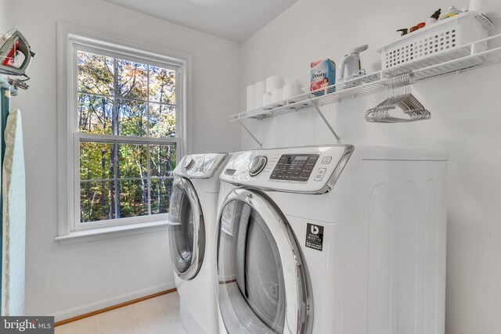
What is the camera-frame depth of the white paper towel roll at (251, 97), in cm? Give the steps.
Edges: (251, 84), (251, 110)
True span across the line of sight ~ 21.9 cm
Apparent span = 110 - 84 = 26 px
Focal length ~ 250 px
Depth = focal length * true span / apparent span = 250 * 21.9 / 26 = 210.6 cm
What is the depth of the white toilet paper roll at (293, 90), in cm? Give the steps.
Edges: (290, 78), (290, 99)
True span across the line of sight ~ 13.9 cm
Apparent span = 99 - 78 = 21 px
Depth = focal length * true span / apparent span = 250 * 13.9 / 21 = 165.5 cm
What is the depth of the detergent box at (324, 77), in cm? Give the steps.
Edges: (323, 59), (323, 94)
True span across the line of sight ~ 22.0 cm
Apparent span = 94 - 59 = 35 px
Depth = focal length * true span / apparent span = 250 * 22.0 / 35 = 157.1 cm
